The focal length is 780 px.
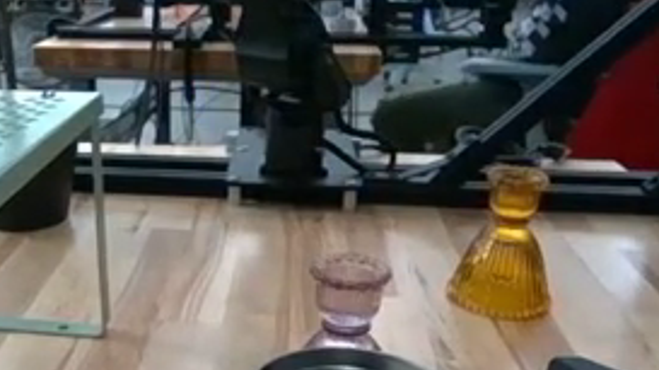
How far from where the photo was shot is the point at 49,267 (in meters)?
0.571

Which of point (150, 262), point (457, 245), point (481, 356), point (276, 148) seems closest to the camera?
point (481, 356)

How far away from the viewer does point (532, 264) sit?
55.7 cm

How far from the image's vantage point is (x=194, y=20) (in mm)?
1795

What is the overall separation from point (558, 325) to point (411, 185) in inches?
9.89

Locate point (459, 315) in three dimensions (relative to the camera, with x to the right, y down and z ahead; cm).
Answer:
(8.6, 9.0, 54.7)

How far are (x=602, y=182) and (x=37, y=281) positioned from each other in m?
0.548

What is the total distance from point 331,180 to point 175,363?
0.335 metres

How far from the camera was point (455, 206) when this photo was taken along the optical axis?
0.774m

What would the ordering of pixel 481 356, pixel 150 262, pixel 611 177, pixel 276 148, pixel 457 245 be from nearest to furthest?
pixel 481 356 < pixel 150 262 < pixel 457 245 < pixel 276 148 < pixel 611 177

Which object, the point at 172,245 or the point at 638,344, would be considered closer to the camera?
the point at 638,344

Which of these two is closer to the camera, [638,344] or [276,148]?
[638,344]

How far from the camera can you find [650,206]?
31.13 inches

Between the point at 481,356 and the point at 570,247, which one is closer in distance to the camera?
the point at 481,356

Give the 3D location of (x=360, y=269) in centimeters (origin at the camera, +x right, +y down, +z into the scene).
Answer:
(1.4, 4.2, 38.5)

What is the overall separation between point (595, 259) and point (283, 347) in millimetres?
303

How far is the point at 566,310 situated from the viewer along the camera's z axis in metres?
0.565

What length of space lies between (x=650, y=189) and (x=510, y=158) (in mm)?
128

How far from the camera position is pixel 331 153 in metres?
0.805

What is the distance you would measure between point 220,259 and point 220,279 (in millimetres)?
38

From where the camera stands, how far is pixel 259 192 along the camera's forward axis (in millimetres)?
748

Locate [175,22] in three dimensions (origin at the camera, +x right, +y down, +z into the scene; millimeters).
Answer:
(-361, -371, 1820)

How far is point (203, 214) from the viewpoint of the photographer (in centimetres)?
71.3
